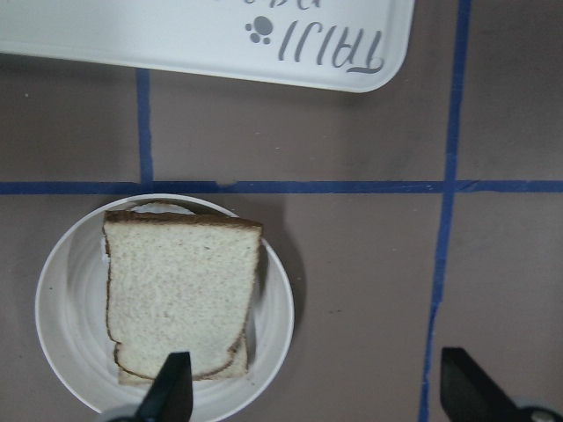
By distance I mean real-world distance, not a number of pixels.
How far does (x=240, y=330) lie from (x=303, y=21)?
0.798 ft

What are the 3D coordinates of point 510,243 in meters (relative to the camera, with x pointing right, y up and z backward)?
(0.193, -0.031, -0.350)

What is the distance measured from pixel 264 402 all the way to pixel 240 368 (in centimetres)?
5.6

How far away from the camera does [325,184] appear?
0.332 meters

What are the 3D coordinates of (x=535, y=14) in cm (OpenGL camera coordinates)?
(19.4, 15.1, -31.5)

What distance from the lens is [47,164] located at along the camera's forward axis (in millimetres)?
318

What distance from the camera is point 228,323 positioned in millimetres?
319

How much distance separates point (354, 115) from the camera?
323 millimetres

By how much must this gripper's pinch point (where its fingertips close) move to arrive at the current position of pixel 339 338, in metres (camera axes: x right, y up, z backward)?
(0.036, -0.056, -0.200)

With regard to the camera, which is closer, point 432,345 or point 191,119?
point 191,119

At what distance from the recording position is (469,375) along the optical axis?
124 millimetres

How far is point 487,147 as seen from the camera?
13.11 inches

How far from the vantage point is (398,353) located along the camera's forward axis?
0.365 metres

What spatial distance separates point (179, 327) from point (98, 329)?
0.080 metres

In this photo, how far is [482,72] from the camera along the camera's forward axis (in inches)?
12.65

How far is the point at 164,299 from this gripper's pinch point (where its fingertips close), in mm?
178

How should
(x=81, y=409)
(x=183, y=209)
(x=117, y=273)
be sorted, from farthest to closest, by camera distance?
(x=81, y=409), (x=183, y=209), (x=117, y=273)

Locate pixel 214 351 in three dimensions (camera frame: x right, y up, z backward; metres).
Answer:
(-0.058, -0.115, -0.326)

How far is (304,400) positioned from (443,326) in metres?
0.142

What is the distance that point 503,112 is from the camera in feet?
1.078

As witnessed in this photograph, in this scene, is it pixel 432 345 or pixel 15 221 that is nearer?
pixel 15 221

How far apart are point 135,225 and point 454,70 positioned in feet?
0.880

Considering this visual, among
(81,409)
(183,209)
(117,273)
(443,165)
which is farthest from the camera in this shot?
(81,409)

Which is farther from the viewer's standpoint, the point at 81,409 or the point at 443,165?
the point at 81,409

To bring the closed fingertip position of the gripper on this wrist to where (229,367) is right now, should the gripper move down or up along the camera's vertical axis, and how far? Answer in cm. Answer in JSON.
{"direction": "down", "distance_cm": 7.2}

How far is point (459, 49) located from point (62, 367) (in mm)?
404

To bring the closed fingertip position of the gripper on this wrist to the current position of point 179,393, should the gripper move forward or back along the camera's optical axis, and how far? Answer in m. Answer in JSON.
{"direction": "back", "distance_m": 0.031}
